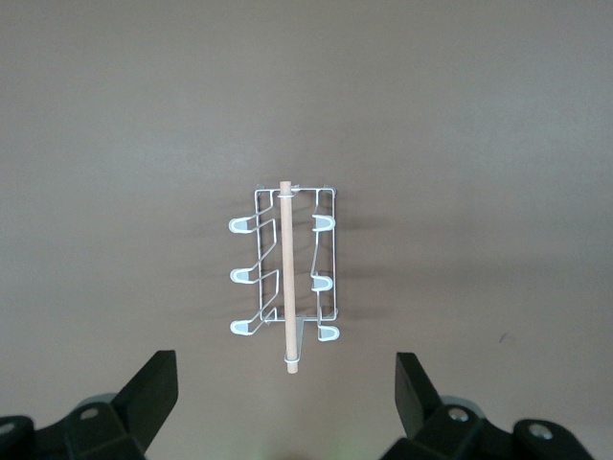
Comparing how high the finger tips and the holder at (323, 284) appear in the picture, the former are lower.
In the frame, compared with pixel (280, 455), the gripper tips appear higher.
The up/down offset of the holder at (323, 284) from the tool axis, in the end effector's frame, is 3.1 centimetres down.
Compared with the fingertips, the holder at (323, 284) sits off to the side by 2.8 centimetres right.
